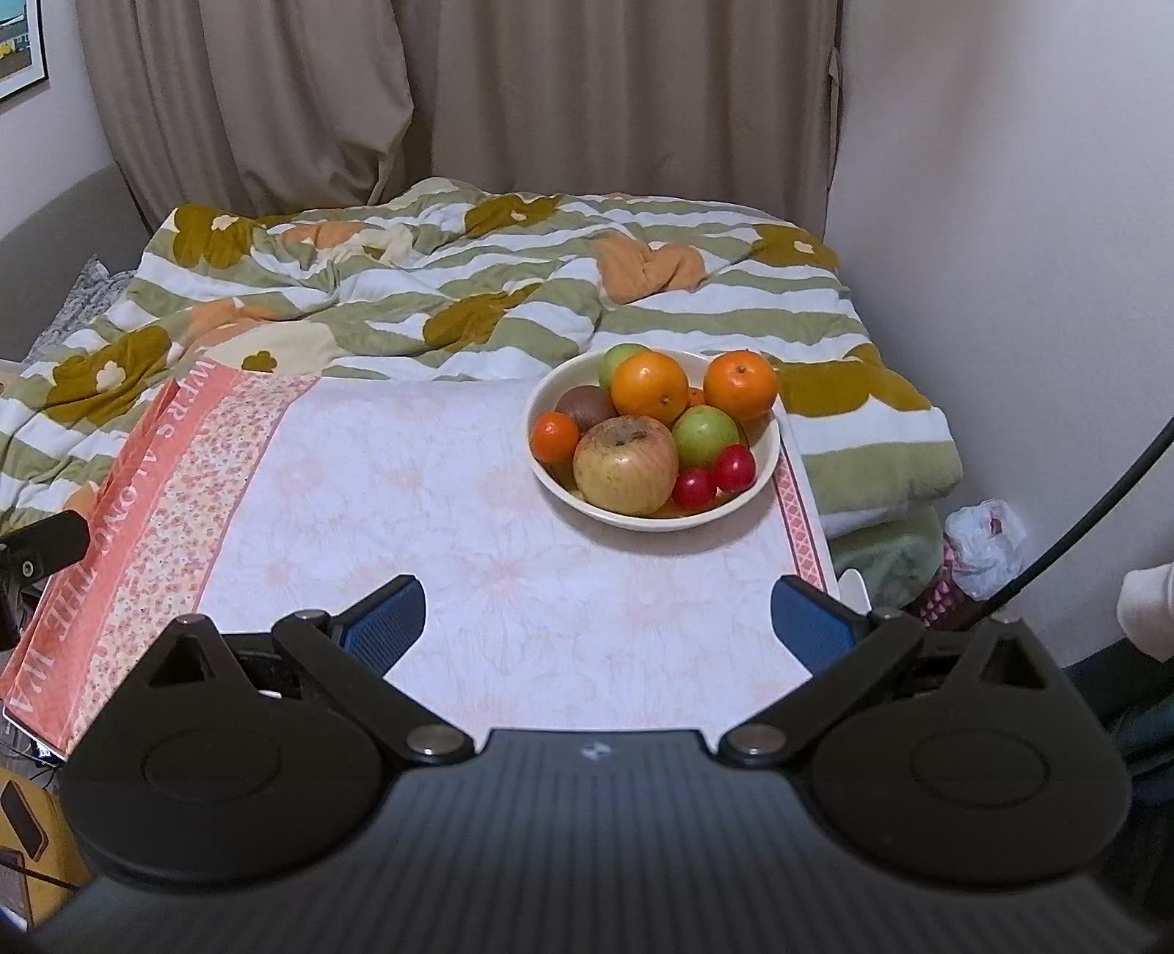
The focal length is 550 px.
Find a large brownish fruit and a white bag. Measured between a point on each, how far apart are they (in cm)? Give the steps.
Large brownish fruit: pixel (625, 461), depth: about 35.3 cm
White bag: pixel (988, 534), depth: about 67.8 cm
Difference across the image: about 60.0 cm
Depth difference = 67.8 - 35.3 = 32.5 cm
Total distance = sqrt(difference across the image^2 + depth difference^2) = sqrt(60.0^2 + 32.5^2) = 68.2 cm
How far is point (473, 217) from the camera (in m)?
1.188
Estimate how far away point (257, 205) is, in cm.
127.6
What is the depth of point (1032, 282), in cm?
59.4
